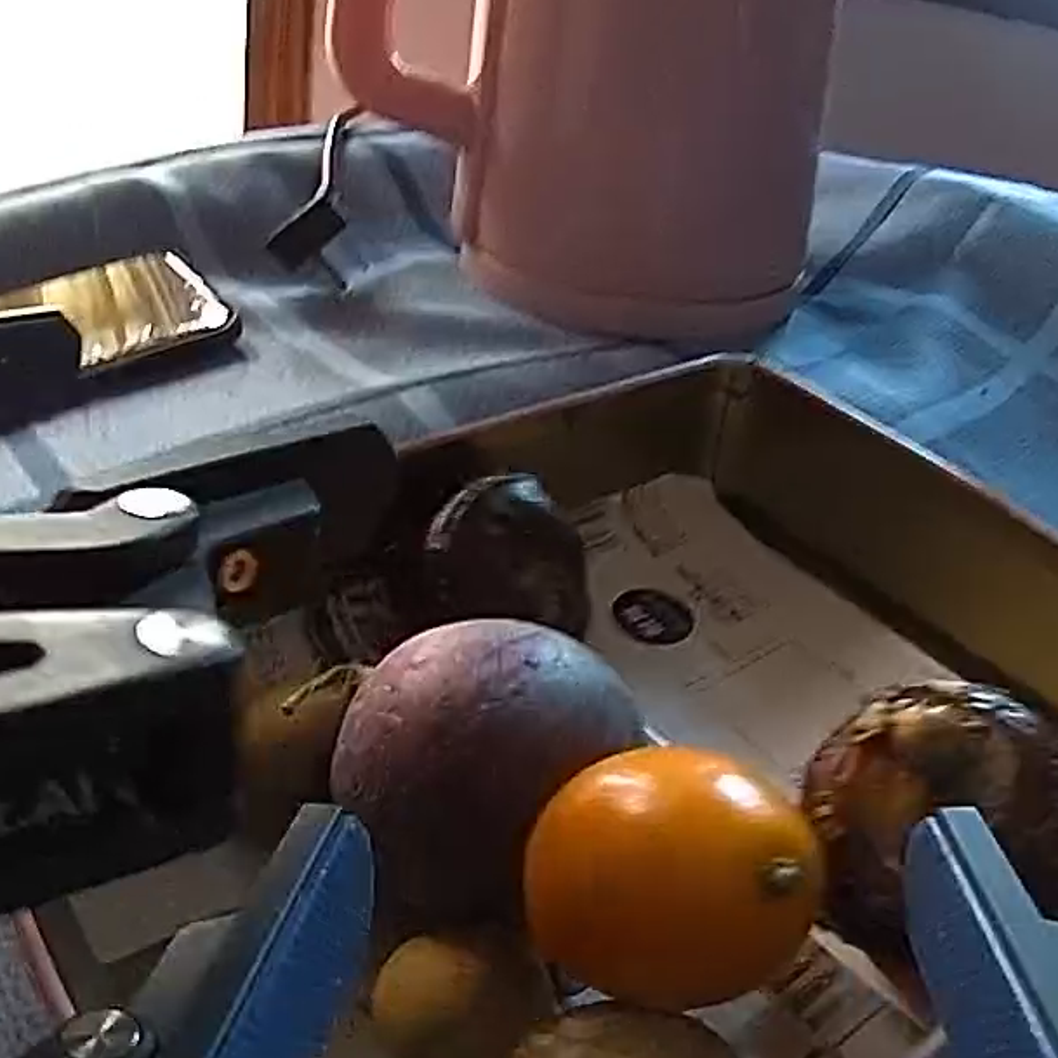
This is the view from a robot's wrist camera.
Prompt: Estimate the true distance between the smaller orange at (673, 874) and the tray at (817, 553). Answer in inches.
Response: Close to 6.2 inches.

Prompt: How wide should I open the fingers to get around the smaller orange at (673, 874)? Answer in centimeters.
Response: 3.6 centimeters, roughly.

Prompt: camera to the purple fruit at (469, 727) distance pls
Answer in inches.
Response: Close to 5.7 inches.

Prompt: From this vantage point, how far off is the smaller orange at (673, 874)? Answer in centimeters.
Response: Close to 11.8 centimeters.

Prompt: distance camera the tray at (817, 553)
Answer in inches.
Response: Maybe 10.4 inches.

